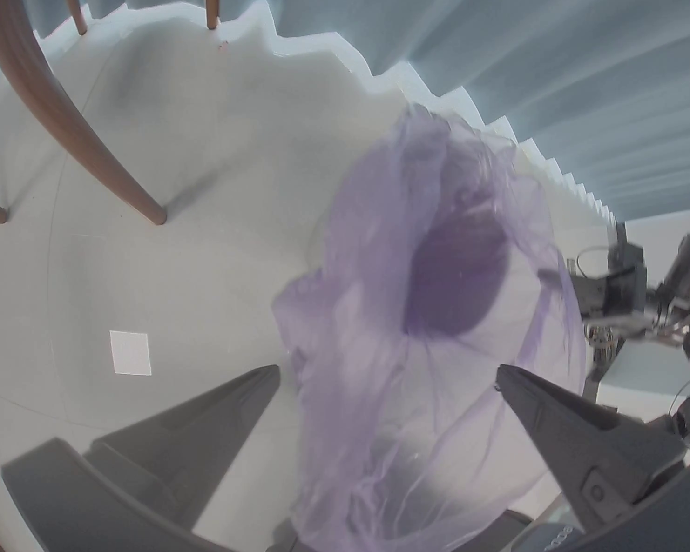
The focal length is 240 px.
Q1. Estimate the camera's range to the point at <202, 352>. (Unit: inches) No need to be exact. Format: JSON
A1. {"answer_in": 14}

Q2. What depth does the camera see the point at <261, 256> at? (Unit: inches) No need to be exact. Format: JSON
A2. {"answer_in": 15}

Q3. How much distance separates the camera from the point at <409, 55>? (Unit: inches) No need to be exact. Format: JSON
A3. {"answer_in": 17}

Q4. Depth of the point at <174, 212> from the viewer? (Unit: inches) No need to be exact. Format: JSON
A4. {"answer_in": 13}

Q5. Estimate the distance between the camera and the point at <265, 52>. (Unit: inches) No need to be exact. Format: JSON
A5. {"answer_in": 15}

